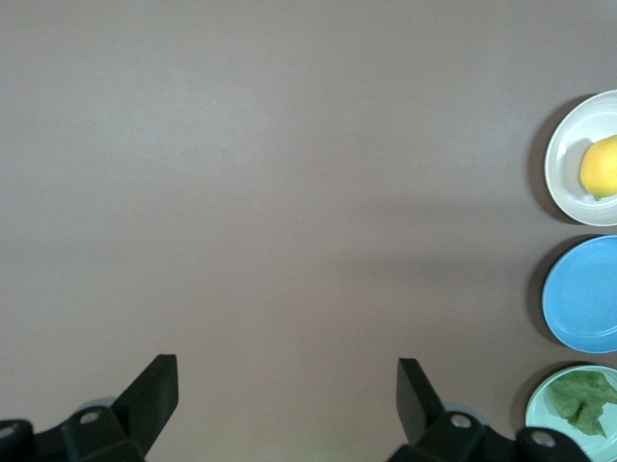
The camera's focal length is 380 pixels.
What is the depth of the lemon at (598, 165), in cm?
56.3
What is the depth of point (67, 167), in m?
0.57
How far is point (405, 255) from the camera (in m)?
0.60
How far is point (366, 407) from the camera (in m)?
0.65
